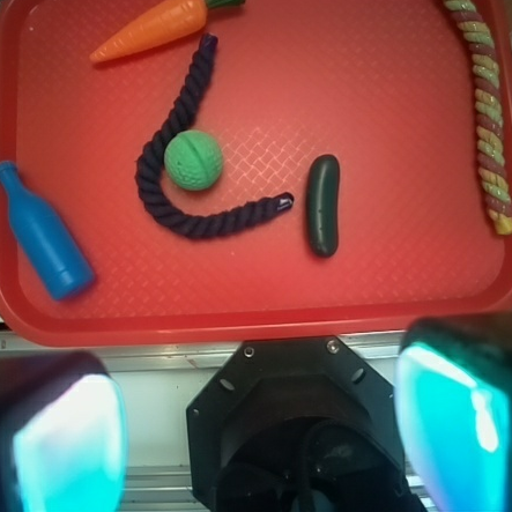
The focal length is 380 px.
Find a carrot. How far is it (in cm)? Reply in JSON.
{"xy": [155, 24], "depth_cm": 27.6}
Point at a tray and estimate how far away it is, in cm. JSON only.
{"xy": [375, 96], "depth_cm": 29.8}
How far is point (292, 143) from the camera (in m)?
0.293
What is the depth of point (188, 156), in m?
0.256
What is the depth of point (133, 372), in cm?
27.6
